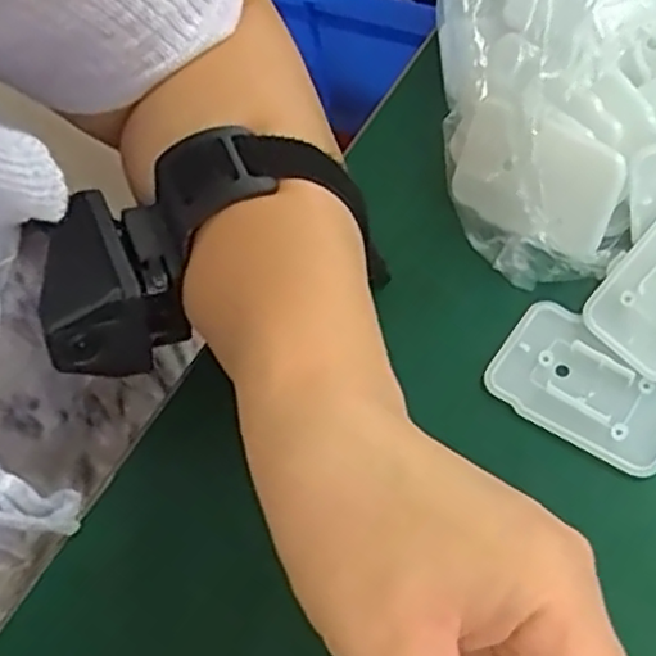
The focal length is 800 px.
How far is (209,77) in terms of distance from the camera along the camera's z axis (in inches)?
11.40

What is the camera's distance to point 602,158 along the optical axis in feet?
0.889

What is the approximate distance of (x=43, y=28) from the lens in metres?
0.261

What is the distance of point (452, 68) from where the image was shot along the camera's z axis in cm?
32.9

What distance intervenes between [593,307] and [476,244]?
0.053m

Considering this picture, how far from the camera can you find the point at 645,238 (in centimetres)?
28.6

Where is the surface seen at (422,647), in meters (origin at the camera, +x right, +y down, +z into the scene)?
(0.022, 0.069, 0.173)

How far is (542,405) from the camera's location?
274 mm

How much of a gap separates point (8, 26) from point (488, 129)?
159 millimetres

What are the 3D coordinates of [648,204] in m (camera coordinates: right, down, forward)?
(0.120, -0.046, 0.281)

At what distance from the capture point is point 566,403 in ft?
0.892

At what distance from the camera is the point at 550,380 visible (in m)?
0.278

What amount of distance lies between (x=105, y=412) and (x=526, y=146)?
197 mm

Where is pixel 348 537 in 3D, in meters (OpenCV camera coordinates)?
(0.006, 0.045, 0.177)

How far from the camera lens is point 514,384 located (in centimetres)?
28.0

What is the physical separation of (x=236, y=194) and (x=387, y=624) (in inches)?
5.45
